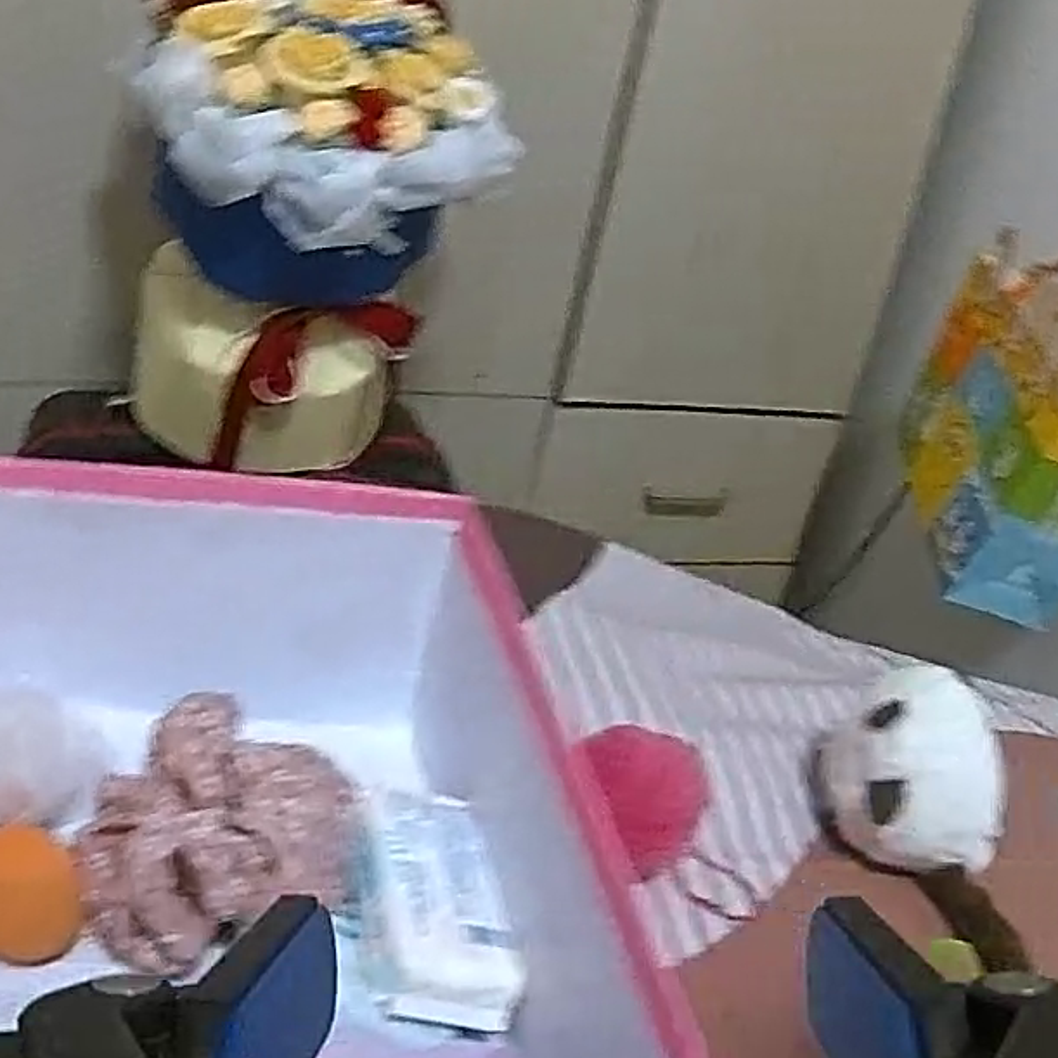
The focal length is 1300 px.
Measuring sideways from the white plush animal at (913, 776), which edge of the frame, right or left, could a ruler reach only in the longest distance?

left

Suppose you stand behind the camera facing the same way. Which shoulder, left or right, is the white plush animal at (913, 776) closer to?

right

